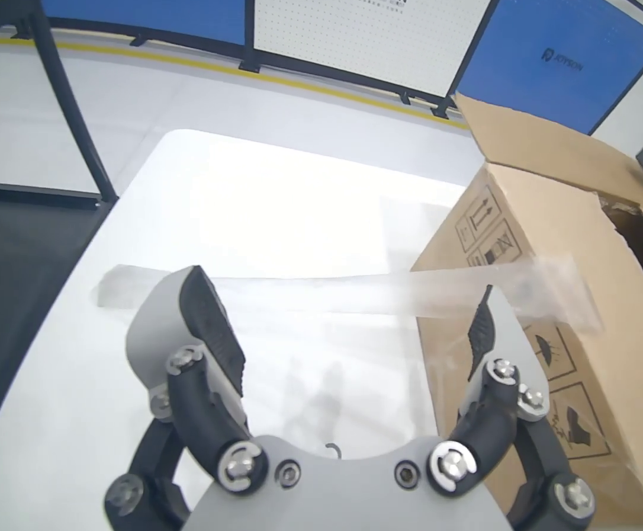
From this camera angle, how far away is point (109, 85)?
5.265 feet

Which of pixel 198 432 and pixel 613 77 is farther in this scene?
pixel 613 77

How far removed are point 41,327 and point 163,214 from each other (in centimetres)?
15.3

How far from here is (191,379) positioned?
0.08 metres

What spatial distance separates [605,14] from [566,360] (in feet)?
9.84

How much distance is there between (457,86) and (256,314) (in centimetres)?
261.5

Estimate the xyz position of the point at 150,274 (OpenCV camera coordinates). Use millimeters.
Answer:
(-166, 8, 285)

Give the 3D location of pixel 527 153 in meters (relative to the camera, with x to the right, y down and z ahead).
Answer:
(0.186, -0.103, 0.237)

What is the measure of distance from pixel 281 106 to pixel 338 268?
1845 millimetres

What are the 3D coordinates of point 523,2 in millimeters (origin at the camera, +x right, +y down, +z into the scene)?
(1322, -1765, 1655)

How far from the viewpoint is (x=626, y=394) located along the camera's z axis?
0.11m

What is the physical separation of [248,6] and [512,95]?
2.06 metres

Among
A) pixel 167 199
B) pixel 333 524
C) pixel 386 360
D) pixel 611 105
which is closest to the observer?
pixel 333 524

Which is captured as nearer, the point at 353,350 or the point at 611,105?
the point at 353,350

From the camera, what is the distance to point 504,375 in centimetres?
7.6

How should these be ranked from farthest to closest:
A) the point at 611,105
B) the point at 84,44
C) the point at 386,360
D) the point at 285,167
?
the point at 611,105, the point at 84,44, the point at 285,167, the point at 386,360

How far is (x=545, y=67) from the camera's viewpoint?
76.67 inches

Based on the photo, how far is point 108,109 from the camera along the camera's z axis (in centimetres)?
147.8

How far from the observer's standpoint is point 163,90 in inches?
66.17

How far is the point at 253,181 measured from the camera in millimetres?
394

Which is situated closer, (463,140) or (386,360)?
(386,360)

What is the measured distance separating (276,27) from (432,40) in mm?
1079

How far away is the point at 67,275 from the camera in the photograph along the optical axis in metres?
0.49
